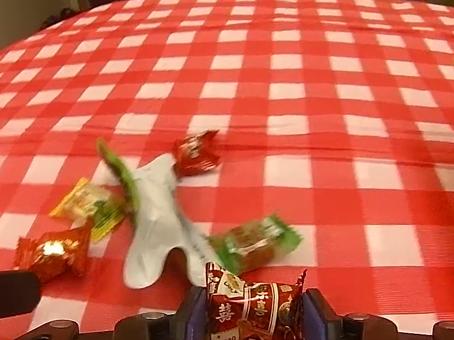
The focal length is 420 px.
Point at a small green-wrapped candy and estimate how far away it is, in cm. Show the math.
Position in the image: (256, 245)
Endpoints: (247, 223), (264, 265)
Apparent size = √((264 - 247)² + (265 - 223)²) = 45 px
Real size ≈ 2.2 cm
Depth = focal length · real size / apparent size = 420 · 2.2 / 45 = 20.5 cm
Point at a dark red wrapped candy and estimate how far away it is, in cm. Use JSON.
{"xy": [256, 315], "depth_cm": 13.6}
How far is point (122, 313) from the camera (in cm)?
18.3
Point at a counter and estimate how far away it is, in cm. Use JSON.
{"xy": [312, 80], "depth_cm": 34.2}
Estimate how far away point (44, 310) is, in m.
0.18
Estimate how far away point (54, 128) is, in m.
0.30
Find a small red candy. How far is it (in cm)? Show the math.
Position in the image: (197, 152)
Endpoints: (175, 161), (216, 148)
Apparent size = √((216 - 175)² + (161 - 148)²) = 43 px
Real size ≈ 2.6 cm
Depth = focal length · real size / apparent size = 420 · 2.6 / 43 = 25.4 cm
